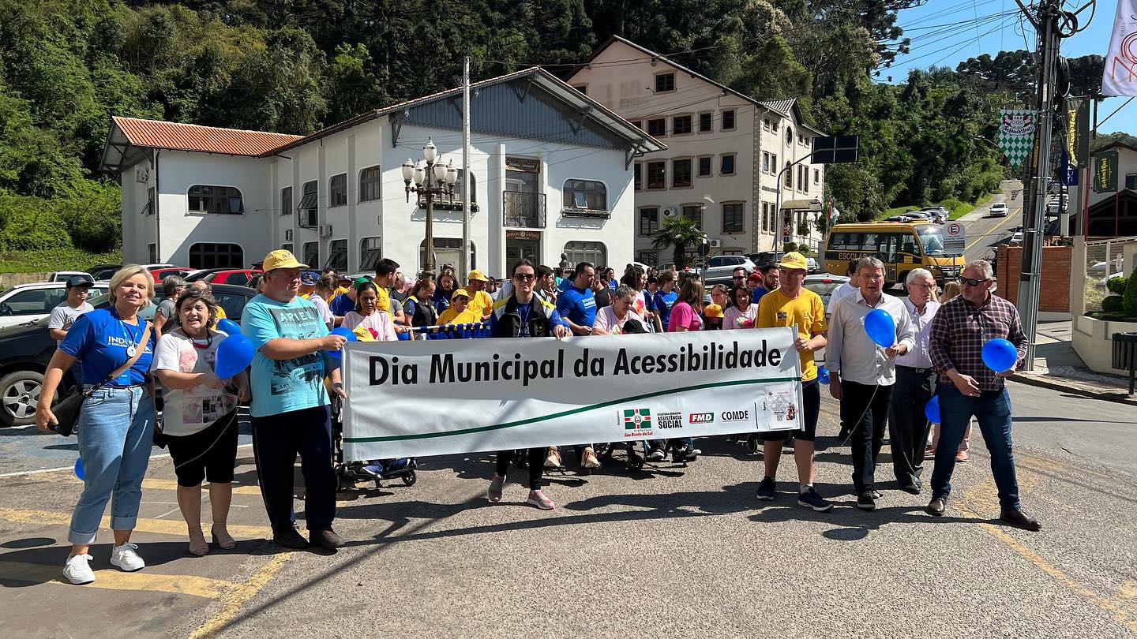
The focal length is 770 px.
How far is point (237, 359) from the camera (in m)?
4.59
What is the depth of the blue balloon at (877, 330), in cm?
569.5
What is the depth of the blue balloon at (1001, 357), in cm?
543.4
